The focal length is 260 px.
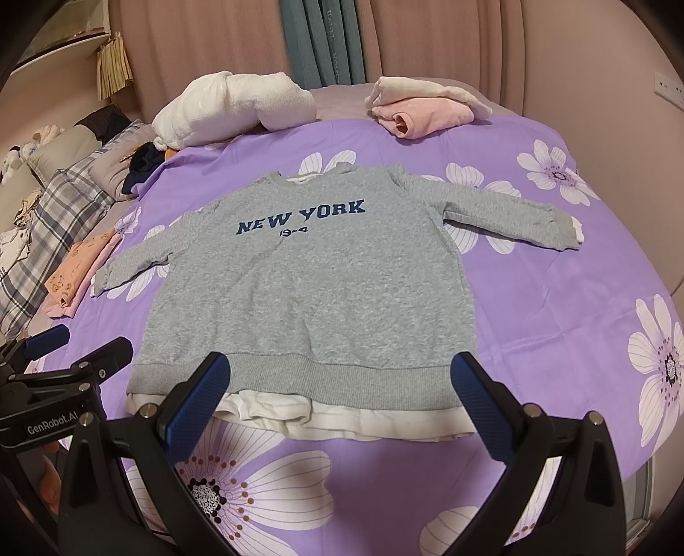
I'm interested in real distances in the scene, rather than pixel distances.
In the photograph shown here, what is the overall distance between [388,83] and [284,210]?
1.231 feet

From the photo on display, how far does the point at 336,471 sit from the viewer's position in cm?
16.9

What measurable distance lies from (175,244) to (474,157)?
2.077 feet

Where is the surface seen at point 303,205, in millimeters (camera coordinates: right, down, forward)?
(-67, -126, 434)

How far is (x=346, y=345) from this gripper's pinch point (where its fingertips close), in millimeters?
115

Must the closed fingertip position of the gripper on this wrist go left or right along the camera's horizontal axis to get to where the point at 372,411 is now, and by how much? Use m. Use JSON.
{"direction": "right", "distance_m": 0.024}

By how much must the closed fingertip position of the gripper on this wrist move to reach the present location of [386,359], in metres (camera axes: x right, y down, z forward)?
(0.039, 0.036, 0.099)

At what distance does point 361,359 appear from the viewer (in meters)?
0.230

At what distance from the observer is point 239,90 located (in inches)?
18.51

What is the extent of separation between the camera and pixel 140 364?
0.230m

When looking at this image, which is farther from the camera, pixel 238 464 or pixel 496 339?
pixel 496 339

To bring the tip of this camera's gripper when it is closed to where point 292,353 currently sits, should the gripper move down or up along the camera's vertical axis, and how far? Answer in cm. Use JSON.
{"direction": "down", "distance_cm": 3.1}

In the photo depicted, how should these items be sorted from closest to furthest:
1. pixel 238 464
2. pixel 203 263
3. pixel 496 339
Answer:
pixel 238 464
pixel 496 339
pixel 203 263

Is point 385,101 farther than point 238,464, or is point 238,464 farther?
point 385,101

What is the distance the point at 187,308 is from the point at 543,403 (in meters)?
0.422

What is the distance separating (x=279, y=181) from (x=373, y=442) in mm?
486

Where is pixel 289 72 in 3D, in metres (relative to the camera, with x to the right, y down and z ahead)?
(-0.276, -1.072, 1.027)

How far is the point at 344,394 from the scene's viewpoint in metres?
0.205

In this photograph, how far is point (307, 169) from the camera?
1.726 ft

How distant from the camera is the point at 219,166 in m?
0.588

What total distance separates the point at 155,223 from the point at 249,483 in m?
0.591

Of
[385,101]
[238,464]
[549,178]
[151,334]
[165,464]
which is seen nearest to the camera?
[165,464]

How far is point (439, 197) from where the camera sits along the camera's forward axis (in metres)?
0.391

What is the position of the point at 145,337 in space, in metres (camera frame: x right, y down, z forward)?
(-0.269, 0.079, 0.276)

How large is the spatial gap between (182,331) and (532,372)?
38.8cm

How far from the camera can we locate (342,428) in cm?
18.5

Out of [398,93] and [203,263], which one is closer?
[203,263]
